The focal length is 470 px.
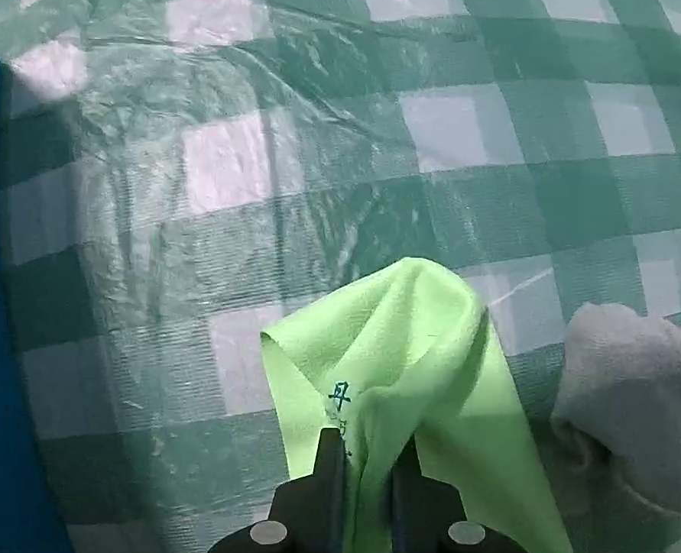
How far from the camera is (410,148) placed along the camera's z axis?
13.8cm

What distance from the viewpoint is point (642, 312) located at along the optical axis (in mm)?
133

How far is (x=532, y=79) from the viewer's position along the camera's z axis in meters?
0.143

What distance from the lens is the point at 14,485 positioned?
10.7cm

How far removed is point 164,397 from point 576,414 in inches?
4.52

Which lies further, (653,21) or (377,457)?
(653,21)

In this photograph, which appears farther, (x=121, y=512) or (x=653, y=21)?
(x=653, y=21)

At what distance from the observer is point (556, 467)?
12.7 cm

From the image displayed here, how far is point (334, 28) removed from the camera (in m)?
0.143

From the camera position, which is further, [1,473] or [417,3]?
[417,3]

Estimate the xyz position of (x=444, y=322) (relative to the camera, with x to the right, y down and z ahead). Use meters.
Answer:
(0.027, 0.012, 0.120)

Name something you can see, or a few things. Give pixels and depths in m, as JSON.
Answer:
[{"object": "green-and-white checked tablecloth", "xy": [334, 112], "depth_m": 0.139}, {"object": "lime-green cloth", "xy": [410, 357], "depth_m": 0.119}, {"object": "rolled grey sock", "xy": [651, 410], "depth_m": 0.093}]

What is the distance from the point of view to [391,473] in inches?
4.06

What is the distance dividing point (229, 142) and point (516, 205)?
0.090 metres

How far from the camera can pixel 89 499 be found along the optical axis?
123 mm

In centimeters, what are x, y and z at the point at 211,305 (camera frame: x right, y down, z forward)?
(-3.7, 0.8, 13.2)

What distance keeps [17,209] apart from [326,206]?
0.355 feet

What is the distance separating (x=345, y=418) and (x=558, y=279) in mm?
78
